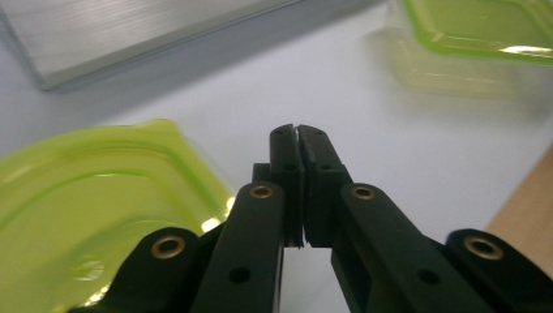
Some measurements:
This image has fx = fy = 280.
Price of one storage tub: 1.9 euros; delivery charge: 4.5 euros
Operator: Camera distance of the spot at (205, 262)? Use a full sentence.
Robot: Relative to the camera, the spot at (205, 262) sits at a depth of 6 centimeters.
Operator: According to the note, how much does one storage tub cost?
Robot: 1.9 euros
Operator: Between the spot at (441, 201) and the shallow yellow-green plastic container at (98, 201), which is nearer the lens? Use a full sentence.
Robot: Of the shallow yellow-green plastic container at (98, 201) and the spot at (441, 201), nearest the camera position is the shallow yellow-green plastic container at (98, 201).
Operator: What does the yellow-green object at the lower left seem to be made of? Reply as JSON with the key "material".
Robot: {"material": "plastic"}
Operator: Please compute the straight-line distance between the lidded yellow-green plastic box at (476, 31) and the shallow yellow-green plastic container at (98, 201). Use a full sentence.
Robot: Taking depth into account, the lidded yellow-green plastic box at (476, 31) and the shallow yellow-green plastic container at (98, 201) are 29 centimeters apart.
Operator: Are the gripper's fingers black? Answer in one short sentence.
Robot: Yes, the gripper's fingers are black.
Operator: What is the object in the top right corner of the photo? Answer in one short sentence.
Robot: It is a clear plastic container with a green lid.
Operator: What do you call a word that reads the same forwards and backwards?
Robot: A palindrome
